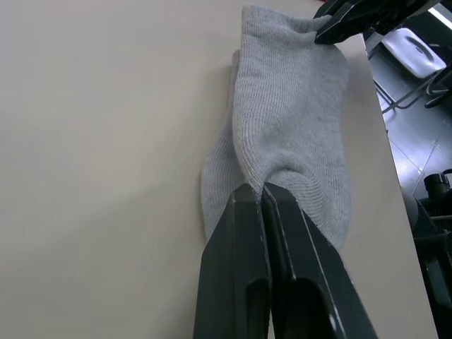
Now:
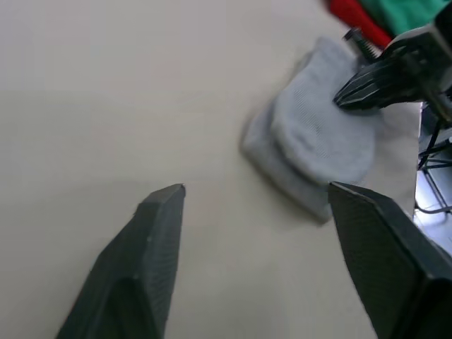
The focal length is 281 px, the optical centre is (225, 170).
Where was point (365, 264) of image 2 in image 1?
on the gripper
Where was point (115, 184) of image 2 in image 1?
out of view
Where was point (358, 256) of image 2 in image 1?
on the gripper
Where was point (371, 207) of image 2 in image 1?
on the gripper
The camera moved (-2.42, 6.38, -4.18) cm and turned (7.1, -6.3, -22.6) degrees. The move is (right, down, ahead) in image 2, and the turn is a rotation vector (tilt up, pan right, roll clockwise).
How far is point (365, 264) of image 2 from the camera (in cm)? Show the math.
In image 1: it moves with the camera, so can't triangulate
Estimated depth ≈ 7.0 cm
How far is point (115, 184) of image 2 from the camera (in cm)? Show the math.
In image 1: out of view, so can't triangulate
Estimated depth ≈ 10.9 cm
